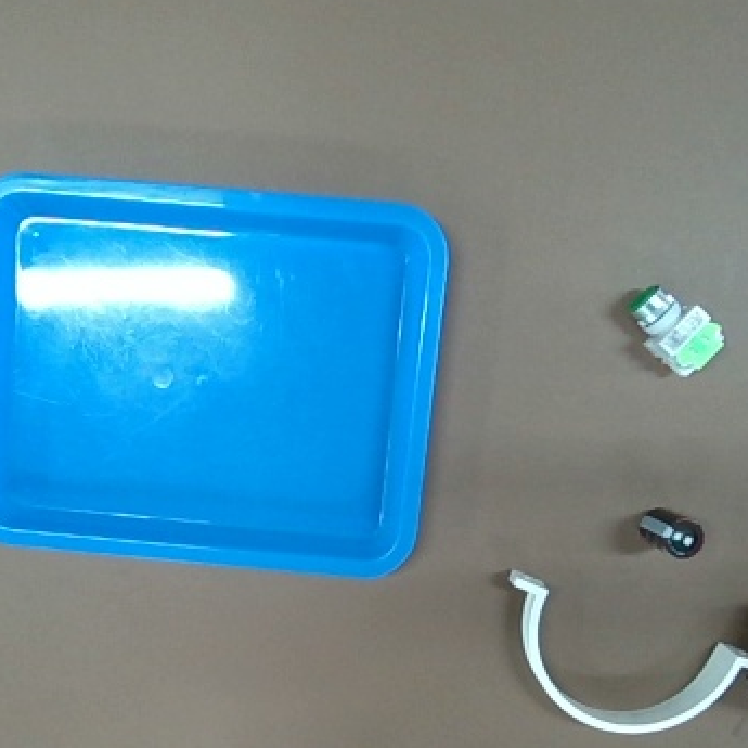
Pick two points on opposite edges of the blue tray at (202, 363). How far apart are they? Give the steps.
Physical span ≈ 26.0 cm
Edge pixels: (184, 557), (214, 190)
Apparent span = √((214 - 184)² + (557 - 190)²) = 368 px
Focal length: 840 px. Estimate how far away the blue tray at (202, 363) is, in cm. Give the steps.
Depth = focal length × physical span / apparent span = 840 × 26.0 / 368 = 59.3 cm
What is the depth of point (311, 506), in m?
0.637
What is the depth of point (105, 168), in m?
0.602
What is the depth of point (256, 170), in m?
0.599
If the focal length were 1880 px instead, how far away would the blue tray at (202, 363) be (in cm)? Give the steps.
Depth = focal length × physical span / apparent span = 1880 × 26.0 / 368 = 132.8 cm
